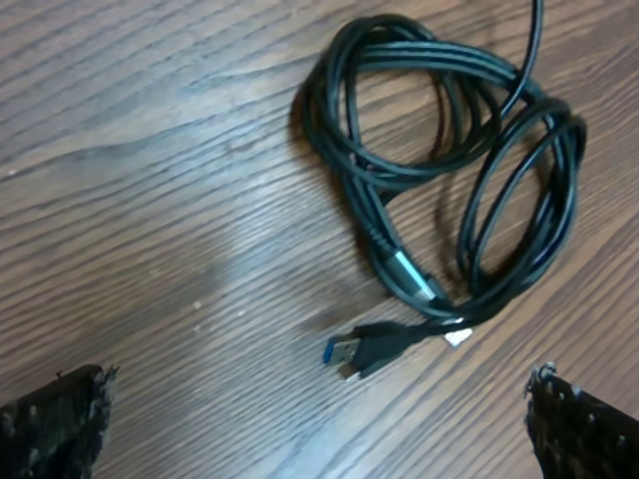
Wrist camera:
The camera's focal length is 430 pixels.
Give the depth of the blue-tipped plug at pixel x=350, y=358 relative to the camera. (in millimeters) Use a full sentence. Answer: The depth of the blue-tipped plug at pixel x=350, y=358 is 169 millimetres.
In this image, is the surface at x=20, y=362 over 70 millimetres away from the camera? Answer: yes
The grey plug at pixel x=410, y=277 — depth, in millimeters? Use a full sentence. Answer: Relative to the camera, the grey plug at pixel x=410, y=277 sits at a depth of 194 millimetres.
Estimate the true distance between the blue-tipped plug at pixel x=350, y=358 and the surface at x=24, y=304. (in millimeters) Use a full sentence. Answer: The segment joining the blue-tipped plug at pixel x=350, y=358 and the surface at x=24, y=304 has a length of 130 millimetres.
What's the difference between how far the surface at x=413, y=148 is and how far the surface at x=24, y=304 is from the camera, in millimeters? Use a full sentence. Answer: The depth gap between the surface at x=24, y=304 and the farther surface at x=413, y=148 is 47 millimetres.
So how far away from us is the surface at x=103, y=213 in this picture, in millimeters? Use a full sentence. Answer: The surface at x=103, y=213 lies at roughly 177 millimetres from the camera.
